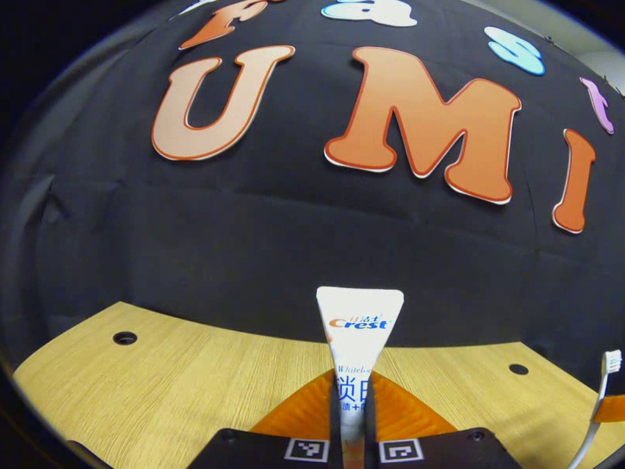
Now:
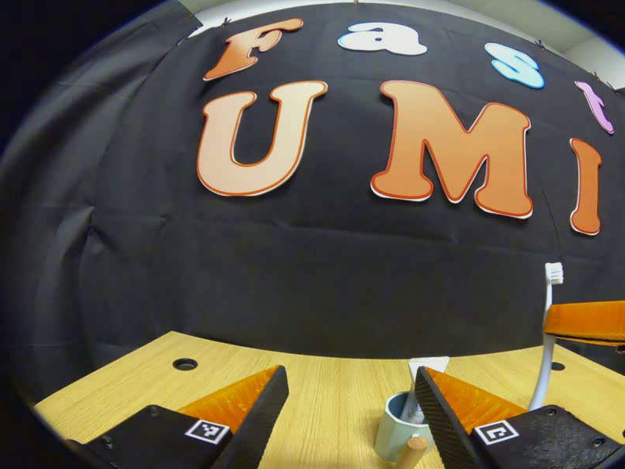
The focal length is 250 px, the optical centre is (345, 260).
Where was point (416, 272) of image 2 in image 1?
[369, 251]
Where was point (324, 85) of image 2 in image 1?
[291, 49]
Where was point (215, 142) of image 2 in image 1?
[172, 106]
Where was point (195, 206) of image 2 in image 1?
[146, 171]
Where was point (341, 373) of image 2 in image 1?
[281, 356]
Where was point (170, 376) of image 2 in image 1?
[109, 350]
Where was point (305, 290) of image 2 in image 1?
[247, 264]
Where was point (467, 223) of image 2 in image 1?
[433, 202]
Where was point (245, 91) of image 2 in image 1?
[212, 57]
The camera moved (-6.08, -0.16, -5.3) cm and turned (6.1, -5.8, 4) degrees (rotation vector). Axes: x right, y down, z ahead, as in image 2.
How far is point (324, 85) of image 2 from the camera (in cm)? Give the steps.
Same point in image 1: (291, 49)
Lens distortion: too large to triangulate
Depth by eye: about 46.7 cm
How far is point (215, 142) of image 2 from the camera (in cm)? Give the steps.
Same point in image 1: (172, 106)
Lens distortion: too large to triangulate
Depth by eye: about 50.7 cm
